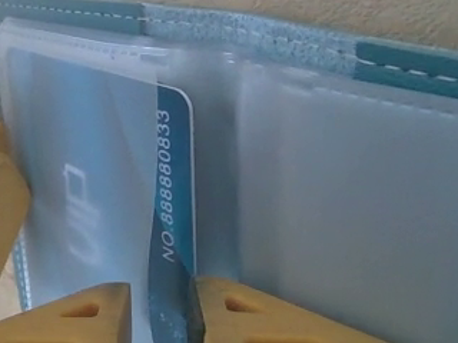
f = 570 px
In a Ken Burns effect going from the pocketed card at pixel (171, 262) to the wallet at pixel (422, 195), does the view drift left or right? Right.
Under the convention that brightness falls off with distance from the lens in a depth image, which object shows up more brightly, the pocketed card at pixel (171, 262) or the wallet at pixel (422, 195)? The wallet.
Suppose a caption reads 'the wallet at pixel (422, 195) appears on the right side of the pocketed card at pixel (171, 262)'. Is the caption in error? No.
